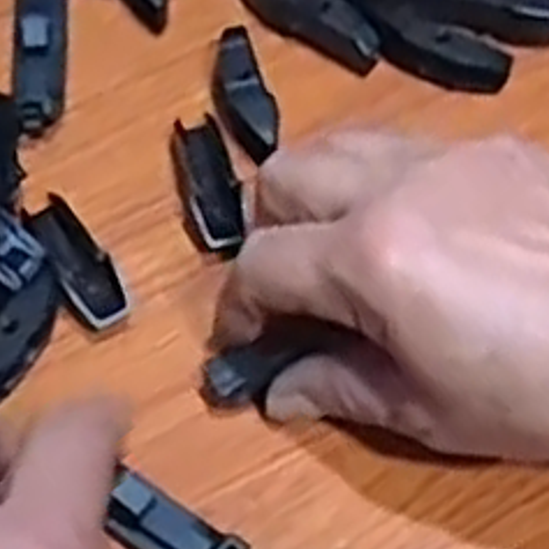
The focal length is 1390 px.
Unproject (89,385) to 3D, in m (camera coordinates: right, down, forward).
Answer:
(-0.056, 0.033, 0.414)

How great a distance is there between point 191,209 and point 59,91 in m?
0.065

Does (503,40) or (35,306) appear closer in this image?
(35,306)

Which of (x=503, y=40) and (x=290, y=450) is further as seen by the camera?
(x=503, y=40)

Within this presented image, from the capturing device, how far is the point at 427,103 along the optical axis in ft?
1.543

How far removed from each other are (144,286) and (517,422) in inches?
5.46

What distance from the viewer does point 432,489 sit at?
396 mm

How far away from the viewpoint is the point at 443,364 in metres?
0.340

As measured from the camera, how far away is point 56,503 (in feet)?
1.047

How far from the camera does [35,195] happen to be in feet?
1.479

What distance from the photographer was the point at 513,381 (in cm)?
33.6

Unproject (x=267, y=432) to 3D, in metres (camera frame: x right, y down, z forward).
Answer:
(-0.002, 0.046, 0.407)

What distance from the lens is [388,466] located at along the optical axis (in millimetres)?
400

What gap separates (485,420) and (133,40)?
212mm

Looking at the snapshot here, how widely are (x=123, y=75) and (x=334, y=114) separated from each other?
7.3cm

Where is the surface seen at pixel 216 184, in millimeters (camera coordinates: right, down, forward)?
(-18, -28, 443)

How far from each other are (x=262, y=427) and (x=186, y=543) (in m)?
0.045

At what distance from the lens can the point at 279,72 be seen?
1.573ft

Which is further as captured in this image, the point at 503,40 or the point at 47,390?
the point at 503,40

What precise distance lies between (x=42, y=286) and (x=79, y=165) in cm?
5.6

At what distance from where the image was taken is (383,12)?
0.474m
